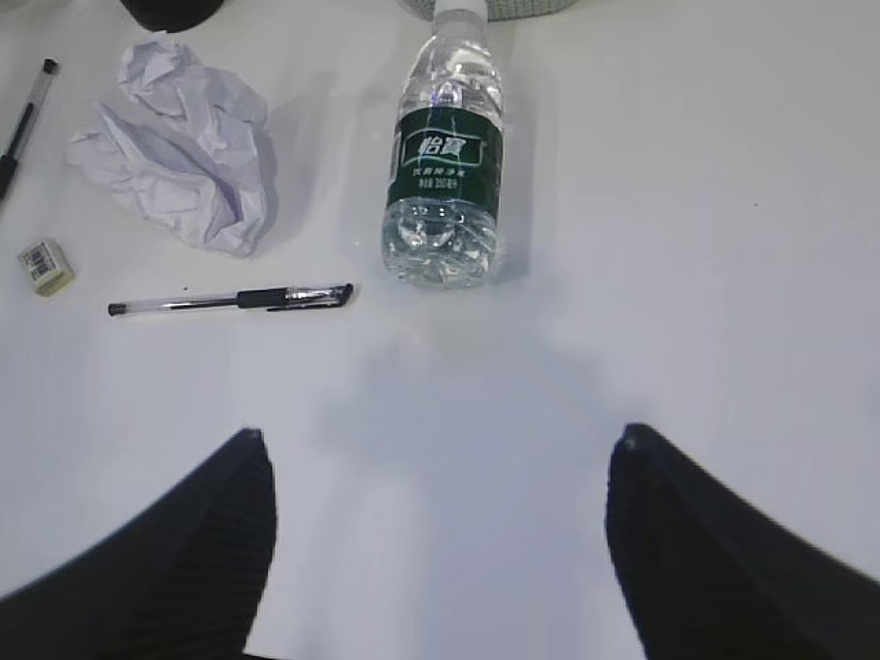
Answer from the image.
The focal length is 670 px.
Operator: Relative to the gripper, is the eraser at <44, 266> on the left? Write 1 for yes and 0 for no.
Robot: 1
Operator: Where is the bottle at <443, 165> left-right relative to the gripper fingers, and how far? Use meters.
Robot: 0.008 meters to the right
